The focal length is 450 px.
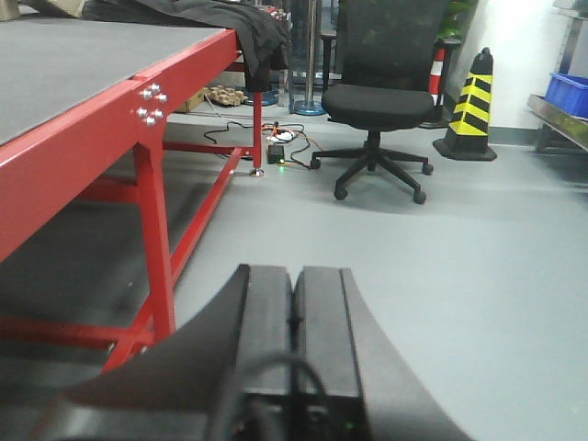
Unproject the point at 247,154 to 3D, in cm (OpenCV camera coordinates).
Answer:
(-18.2, -22.5, 232.6)

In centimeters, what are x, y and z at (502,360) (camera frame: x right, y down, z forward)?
(61.0, 45.3, 126.2)

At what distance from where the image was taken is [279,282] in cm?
11.1

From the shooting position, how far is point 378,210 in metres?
2.062

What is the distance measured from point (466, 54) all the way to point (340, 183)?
5.872 feet

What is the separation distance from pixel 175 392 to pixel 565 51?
3.100m

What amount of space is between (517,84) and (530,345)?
1.989 meters

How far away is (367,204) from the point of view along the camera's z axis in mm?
2117

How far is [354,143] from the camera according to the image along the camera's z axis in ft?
9.362

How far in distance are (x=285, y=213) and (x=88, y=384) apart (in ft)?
6.332

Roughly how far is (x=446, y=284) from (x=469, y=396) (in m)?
0.477

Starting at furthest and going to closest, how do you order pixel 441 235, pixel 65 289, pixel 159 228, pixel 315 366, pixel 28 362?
pixel 441 235 → pixel 65 289 → pixel 28 362 → pixel 159 228 → pixel 315 366

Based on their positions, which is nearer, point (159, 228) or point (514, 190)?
point (159, 228)

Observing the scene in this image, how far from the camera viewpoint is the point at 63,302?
4.636 feet

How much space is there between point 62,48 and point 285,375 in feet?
3.776

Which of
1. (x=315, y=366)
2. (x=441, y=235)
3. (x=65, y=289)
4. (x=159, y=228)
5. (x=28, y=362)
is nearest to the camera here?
(x=315, y=366)

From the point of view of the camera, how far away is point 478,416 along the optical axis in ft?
3.599

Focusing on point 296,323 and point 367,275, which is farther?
point 367,275

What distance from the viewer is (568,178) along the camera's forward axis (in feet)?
8.112

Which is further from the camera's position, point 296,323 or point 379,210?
point 379,210

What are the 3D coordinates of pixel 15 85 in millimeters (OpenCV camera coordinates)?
(-424, -178, 720)

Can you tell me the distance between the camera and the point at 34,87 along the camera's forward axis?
2.361 ft

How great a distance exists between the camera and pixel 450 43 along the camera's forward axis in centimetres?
201.4
